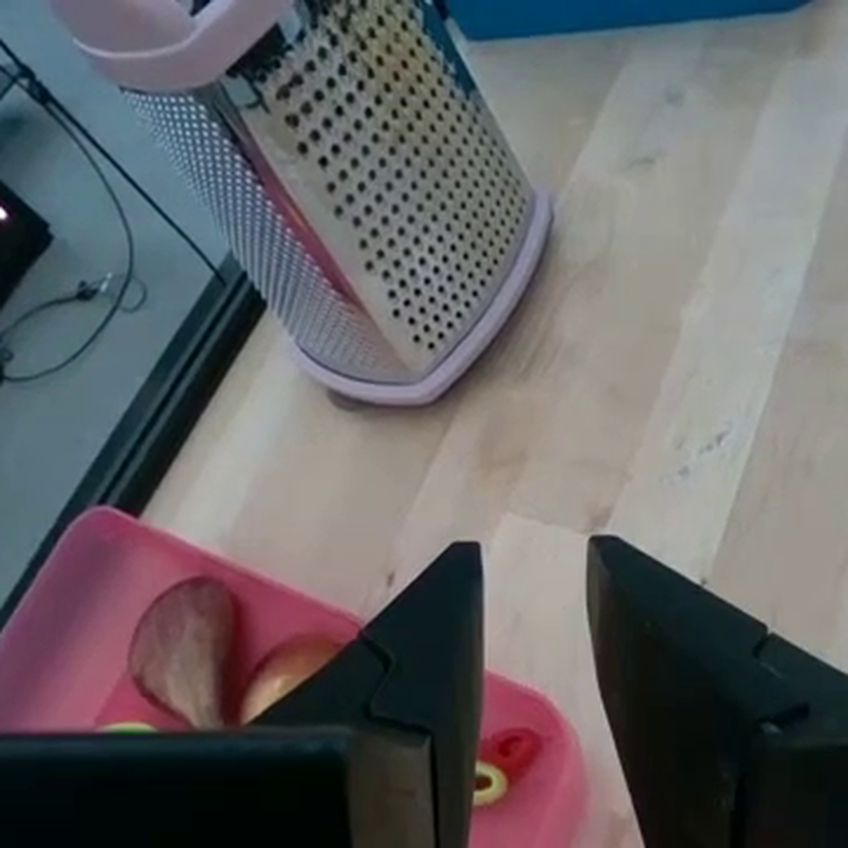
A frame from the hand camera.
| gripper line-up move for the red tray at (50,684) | left by 21.6 centimetres / down by 19.5 centimetres |
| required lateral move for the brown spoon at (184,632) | left |
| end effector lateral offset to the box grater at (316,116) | left by 6.2 centimetres |
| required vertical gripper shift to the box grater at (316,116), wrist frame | up by 6.9 centimetres |
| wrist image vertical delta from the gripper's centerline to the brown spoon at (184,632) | down by 15.9 centimetres |
